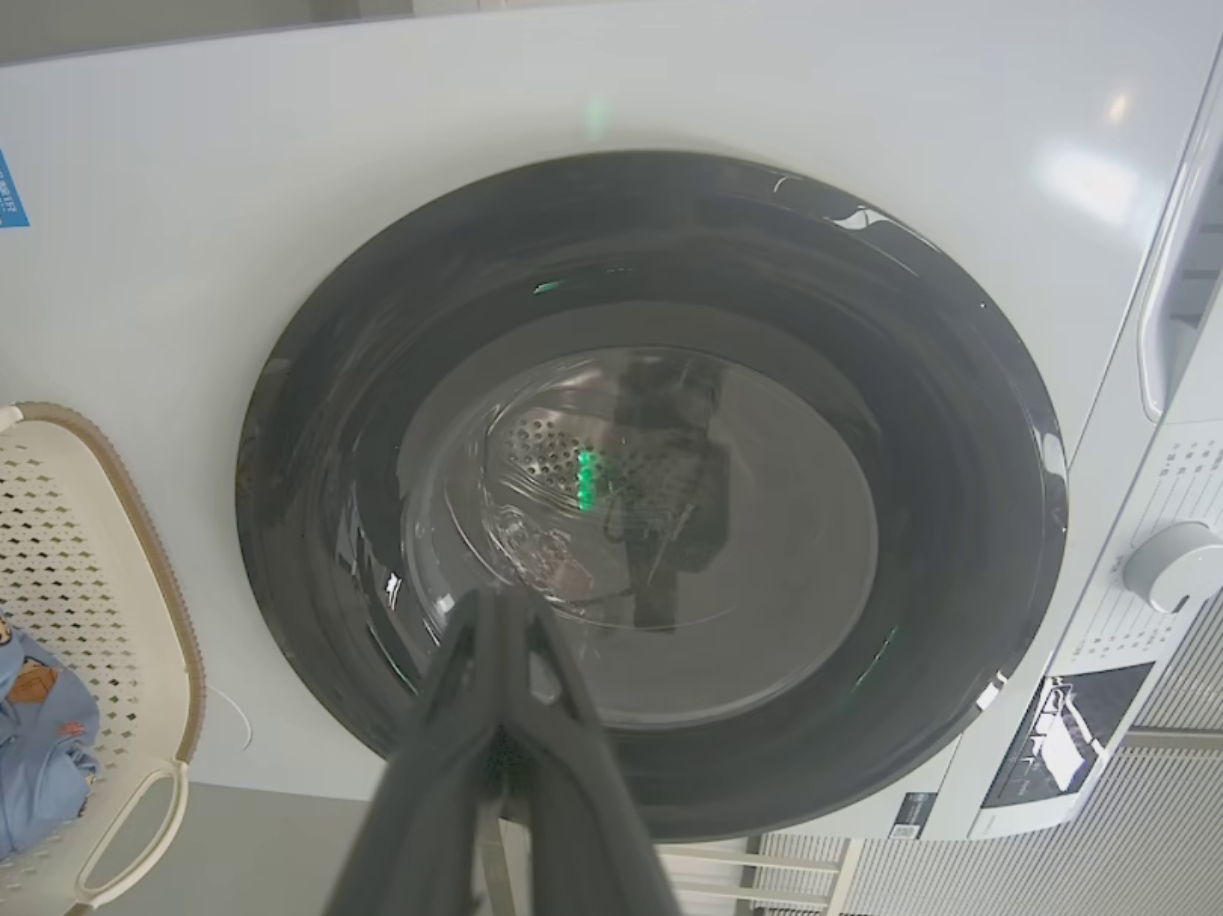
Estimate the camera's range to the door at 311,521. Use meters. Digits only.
0.430
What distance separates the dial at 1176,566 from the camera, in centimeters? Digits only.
39.9
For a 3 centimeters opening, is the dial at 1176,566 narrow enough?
no
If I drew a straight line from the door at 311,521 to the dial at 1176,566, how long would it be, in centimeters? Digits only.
48.2
